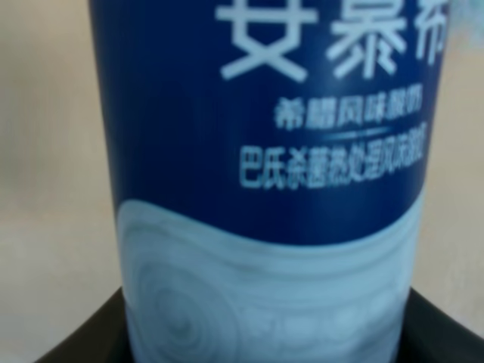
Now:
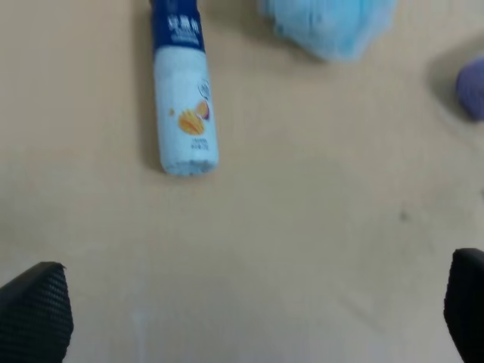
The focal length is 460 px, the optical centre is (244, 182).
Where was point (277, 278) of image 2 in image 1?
out of view
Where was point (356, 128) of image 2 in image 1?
[471, 148]
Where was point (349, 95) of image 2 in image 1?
[466, 93]
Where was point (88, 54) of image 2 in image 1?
[35, 55]
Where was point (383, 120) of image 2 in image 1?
out of view
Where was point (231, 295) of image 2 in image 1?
out of view
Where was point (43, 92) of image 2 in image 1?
out of view
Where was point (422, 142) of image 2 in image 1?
out of view
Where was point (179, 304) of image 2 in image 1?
out of view
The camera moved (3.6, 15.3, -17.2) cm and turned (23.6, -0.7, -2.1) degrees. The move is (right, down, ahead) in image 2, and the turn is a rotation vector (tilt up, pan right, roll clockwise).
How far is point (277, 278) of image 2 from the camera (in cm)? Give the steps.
Match in image 1: out of view, so can't triangulate
Estimated depth ≈ 40.4 cm
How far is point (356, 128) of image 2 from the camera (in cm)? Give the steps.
Match in image 1: (471, 148)
Lens distortion: small
Without the rotation = (471, 148) rotated by (-23.6, 0.7, 2.1) degrees = (490, 354)
Parallax in y = 354 - 128 = 226 px
Pixels from centre = 354 - 182 = 172 px
Depth = (focal length * move down - pixels from centre * move ahead) / parallax = (460 * 15.3 - 172 * (-17.2)) / 226 = (7038 - (-2958.4)) / 226 = 9996.4 / 226 = 44.2 cm
